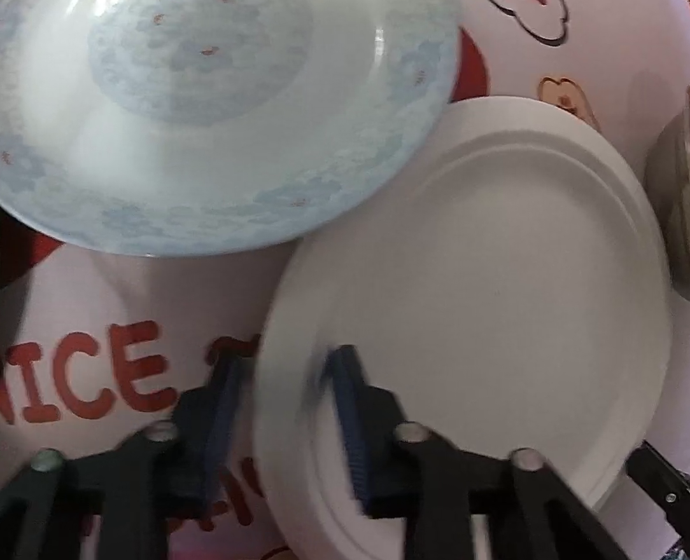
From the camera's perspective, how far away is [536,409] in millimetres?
158

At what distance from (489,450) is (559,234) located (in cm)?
9.7

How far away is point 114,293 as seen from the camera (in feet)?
0.371

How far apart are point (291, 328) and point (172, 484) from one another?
59mm

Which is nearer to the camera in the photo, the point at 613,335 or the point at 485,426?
the point at 485,426

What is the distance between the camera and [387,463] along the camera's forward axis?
0.077 meters

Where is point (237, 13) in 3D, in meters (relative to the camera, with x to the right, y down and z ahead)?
(-0.035, -0.096, 0.113)

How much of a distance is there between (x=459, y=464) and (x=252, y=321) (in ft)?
0.265

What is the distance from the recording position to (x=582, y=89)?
16.6 cm

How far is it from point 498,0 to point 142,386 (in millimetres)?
236

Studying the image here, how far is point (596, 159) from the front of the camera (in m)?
0.144

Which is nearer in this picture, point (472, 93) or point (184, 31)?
point (184, 31)

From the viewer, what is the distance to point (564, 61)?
0.163 m

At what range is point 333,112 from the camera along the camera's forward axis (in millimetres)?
121

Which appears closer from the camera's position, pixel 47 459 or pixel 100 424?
pixel 47 459

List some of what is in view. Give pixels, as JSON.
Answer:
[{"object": "counter", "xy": [620, 40]}]

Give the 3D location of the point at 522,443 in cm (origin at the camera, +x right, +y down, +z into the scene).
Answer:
(8.4, 7.5, 15.7)

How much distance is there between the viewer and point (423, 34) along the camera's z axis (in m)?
0.114
